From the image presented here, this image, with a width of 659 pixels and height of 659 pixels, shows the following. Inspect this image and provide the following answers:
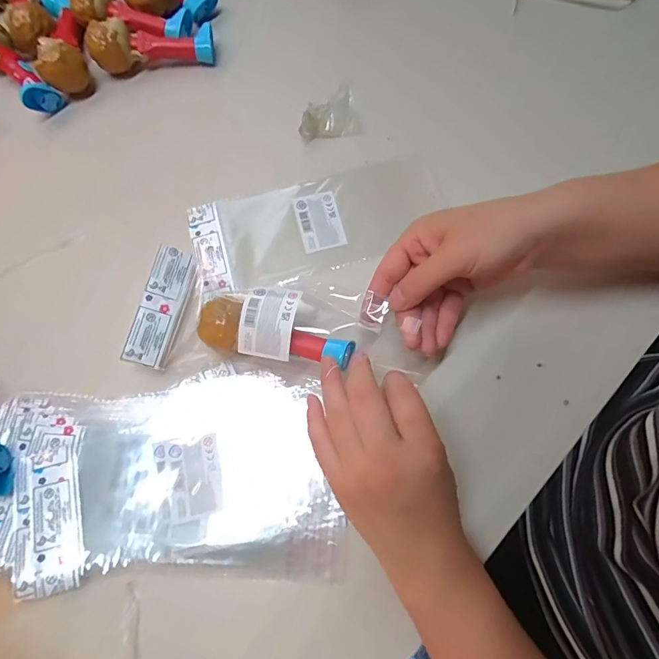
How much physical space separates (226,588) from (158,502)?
7.9 cm

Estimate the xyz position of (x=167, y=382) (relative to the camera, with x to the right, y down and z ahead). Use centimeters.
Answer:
(-13.3, 4.4, 33.3)

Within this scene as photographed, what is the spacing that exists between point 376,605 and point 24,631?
9.53 inches

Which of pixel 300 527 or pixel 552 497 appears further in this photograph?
pixel 552 497

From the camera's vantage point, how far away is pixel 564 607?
351 millimetres

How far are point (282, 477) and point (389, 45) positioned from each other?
2.017 ft

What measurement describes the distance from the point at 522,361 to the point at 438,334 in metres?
0.09

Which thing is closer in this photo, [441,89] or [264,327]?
[264,327]

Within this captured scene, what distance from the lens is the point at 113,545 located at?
0.960 feet

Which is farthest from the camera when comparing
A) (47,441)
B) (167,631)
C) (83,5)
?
(83,5)

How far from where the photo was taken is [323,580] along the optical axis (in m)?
0.28

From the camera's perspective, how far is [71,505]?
299 millimetres

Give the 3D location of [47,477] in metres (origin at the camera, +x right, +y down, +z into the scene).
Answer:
(-0.212, 0.111, 0.303)

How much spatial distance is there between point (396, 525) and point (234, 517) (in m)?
0.13

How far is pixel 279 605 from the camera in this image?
11.11 inches

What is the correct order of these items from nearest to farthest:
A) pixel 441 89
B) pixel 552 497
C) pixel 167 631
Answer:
pixel 167 631 → pixel 552 497 → pixel 441 89

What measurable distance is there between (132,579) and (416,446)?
23.0 cm

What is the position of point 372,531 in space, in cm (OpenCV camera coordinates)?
(2.6, 12.2, 24.3)

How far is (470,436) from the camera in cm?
32.7

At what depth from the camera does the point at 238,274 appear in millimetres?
363

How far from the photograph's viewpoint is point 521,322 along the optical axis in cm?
33.7

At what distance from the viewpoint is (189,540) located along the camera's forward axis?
0.953 feet

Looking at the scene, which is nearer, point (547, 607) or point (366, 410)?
point (366, 410)
